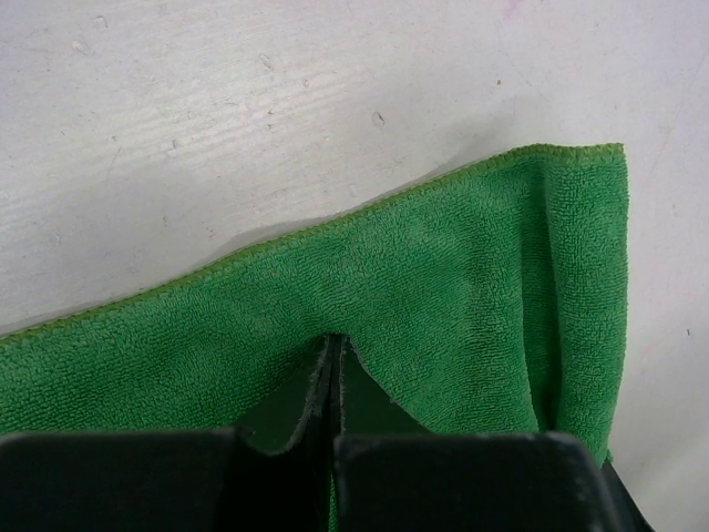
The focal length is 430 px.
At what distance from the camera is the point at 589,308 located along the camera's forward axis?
14.8cm

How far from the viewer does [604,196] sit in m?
0.138

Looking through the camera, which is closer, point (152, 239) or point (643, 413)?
point (152, 239)

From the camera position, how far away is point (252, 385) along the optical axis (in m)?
0.140

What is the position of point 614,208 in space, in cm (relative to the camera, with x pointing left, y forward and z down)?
(-8.3, 14.0, -2.0)

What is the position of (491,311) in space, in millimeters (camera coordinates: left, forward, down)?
(-50, 165, 16)

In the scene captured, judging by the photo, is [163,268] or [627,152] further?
[627,152]

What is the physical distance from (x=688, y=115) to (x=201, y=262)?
0.244 metres

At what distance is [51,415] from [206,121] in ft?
0.309

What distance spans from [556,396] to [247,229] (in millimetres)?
136

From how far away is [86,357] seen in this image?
0.389ft

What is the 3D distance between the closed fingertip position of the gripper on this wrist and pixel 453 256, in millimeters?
52

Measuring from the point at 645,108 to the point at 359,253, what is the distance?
0.165m

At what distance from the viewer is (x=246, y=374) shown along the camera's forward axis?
139mm

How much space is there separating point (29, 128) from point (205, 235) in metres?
0.052

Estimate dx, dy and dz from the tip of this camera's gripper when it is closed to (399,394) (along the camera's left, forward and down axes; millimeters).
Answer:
(-22, 12, 22)

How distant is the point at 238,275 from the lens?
133 millimetres

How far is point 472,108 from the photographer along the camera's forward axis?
166 mm

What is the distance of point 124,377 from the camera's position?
12.4 cm

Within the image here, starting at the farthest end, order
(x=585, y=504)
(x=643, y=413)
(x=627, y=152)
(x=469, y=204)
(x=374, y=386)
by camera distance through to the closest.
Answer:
(x=643, y=413)
(x=627, y=152)
(x=469, y=204)
(x=374, y=386)
(x=585, y=504)

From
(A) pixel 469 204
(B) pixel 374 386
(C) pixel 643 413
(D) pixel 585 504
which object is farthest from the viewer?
(C) pixel 643 413

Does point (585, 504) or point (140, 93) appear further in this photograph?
point (140, 93)

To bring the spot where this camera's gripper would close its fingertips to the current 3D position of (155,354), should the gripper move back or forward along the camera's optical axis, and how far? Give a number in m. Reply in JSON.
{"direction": "back", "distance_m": 0.022}

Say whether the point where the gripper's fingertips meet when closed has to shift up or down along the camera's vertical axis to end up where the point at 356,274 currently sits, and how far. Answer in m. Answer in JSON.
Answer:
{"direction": "up", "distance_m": 0.023}

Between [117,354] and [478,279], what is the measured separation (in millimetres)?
122

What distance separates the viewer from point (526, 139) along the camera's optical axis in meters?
0.179

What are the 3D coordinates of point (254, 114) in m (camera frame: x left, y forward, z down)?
(0.034, 0.135, -0.048)
